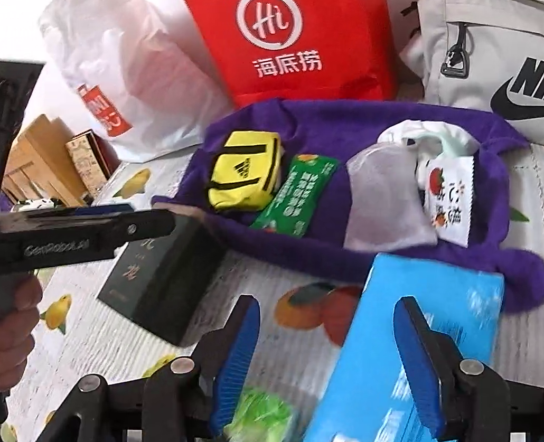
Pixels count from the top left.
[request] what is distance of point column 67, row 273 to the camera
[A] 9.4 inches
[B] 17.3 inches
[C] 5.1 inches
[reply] B
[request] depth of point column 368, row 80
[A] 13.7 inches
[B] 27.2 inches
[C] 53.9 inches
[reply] A
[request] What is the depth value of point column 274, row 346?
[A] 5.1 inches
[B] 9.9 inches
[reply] B
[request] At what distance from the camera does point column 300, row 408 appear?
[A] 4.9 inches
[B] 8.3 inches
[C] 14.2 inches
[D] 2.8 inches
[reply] B
